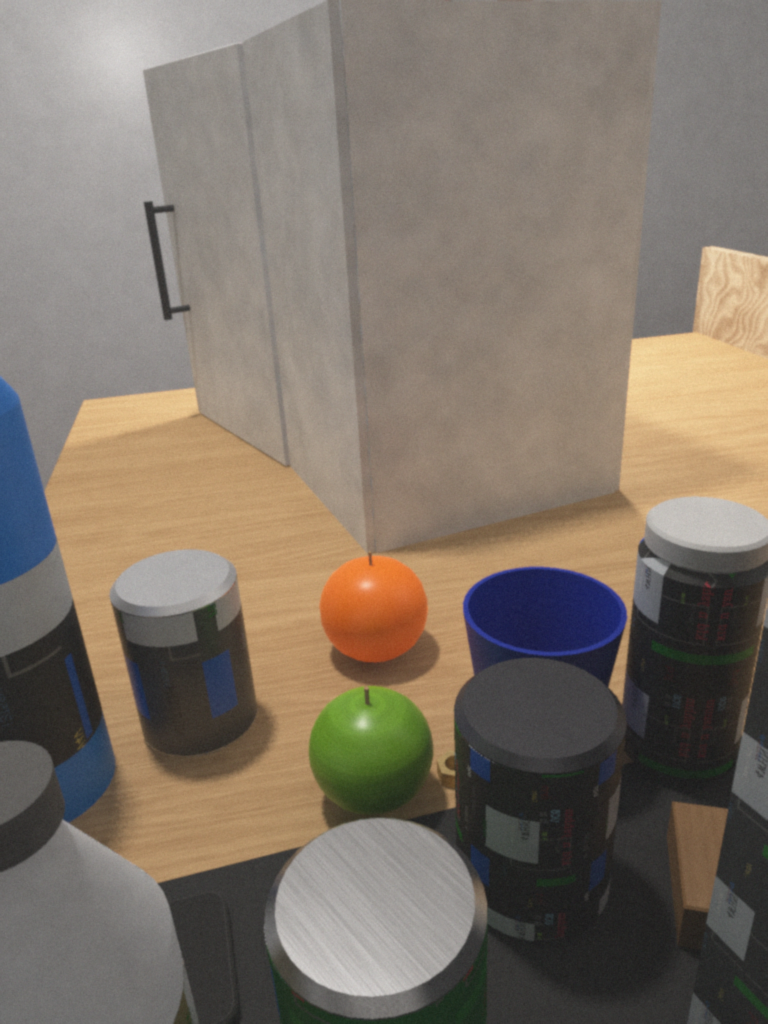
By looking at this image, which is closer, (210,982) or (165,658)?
(210,982)

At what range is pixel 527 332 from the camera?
678mm

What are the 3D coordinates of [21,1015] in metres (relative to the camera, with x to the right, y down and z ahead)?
(-0.084, 0.117, 0.182)

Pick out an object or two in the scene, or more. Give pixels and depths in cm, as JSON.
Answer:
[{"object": "jar", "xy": [694, 636], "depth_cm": 39.0}]

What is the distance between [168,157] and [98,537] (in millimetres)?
471

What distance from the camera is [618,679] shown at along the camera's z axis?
1.731ft

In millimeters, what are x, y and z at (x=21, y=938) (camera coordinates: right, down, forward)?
(-85, 100, 182)

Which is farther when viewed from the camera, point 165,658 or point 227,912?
point 165,658

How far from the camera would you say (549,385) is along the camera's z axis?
709mm

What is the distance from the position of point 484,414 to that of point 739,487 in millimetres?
291

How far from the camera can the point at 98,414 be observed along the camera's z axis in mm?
1114

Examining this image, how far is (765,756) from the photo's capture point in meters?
0.226

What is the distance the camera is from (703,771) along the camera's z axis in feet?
1.399

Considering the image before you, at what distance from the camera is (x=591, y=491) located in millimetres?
779

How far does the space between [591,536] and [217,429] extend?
0.534 meters

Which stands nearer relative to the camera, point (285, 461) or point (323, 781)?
point (323, 781)

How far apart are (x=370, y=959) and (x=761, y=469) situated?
73.2 centimetres

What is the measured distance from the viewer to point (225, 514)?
793mm
